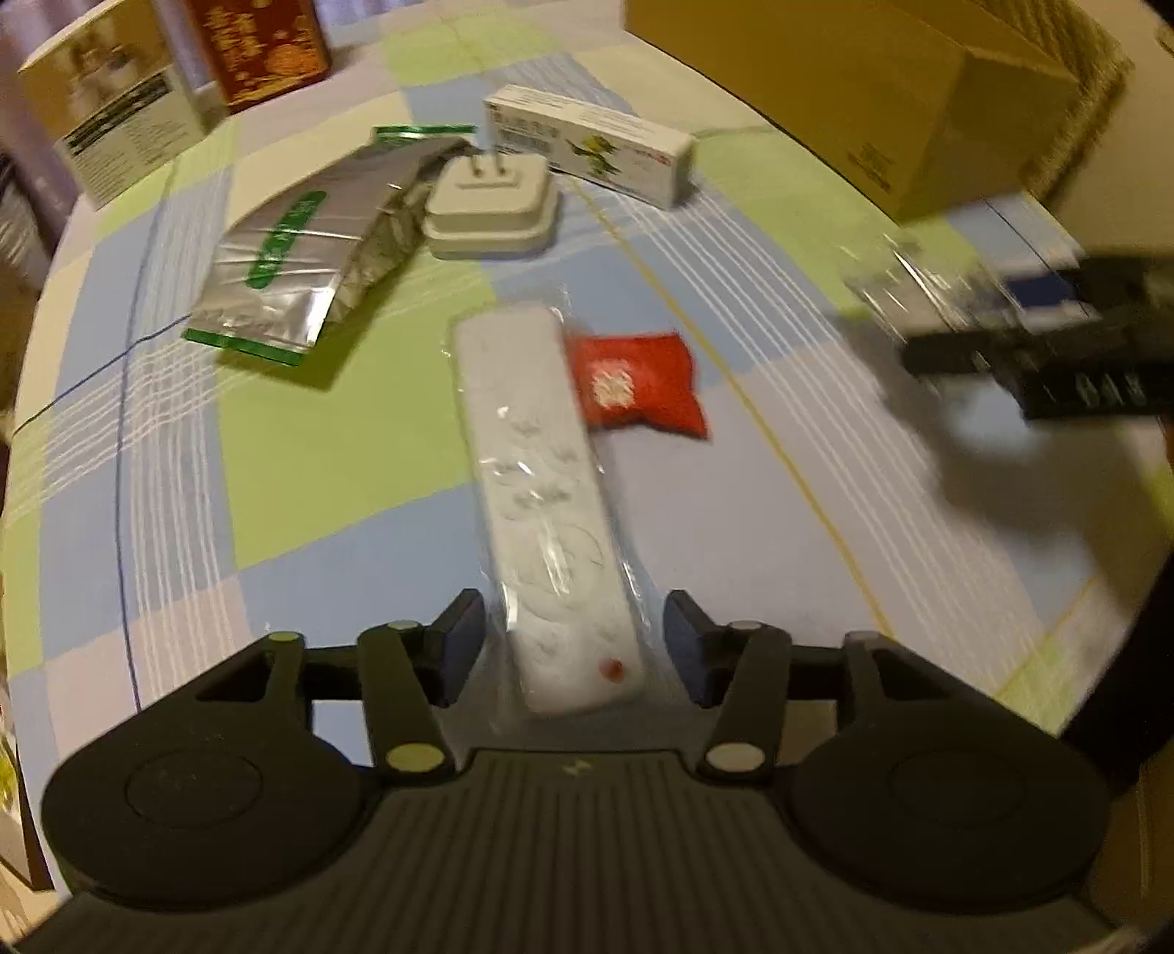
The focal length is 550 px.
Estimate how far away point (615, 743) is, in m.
0.161
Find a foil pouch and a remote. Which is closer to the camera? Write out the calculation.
Foil pouch: pixel (291, 269), depth ≈ 21.1 cm
Remote: pixel (560, 574), depth ≈ 16.3 cm
Depths: 16.3 < 21.1
Closer to the camera: remote
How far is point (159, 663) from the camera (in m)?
0.169
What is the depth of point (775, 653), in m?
0.088
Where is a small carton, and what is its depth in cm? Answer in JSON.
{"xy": [617, 150], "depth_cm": 25.2}
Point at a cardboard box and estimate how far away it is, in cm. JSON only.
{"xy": [927, 104], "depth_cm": 19.6}
